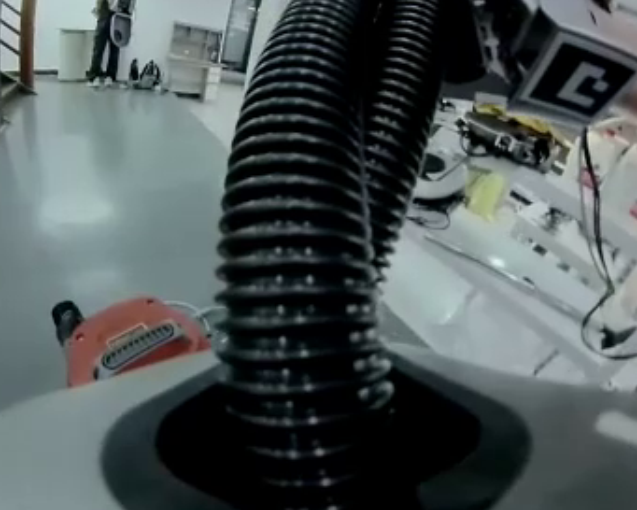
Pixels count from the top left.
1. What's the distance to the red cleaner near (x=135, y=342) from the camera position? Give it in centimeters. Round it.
approx. 38 cm
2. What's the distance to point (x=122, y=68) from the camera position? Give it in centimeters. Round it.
approx. 335 cm
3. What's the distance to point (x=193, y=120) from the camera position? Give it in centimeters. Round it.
approx. 257 cm
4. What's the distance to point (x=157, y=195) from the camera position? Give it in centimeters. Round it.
approx. 142 cm
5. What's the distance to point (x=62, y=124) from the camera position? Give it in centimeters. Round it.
approx. 176 cm
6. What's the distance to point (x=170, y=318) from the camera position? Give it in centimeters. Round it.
approx. 44 cm
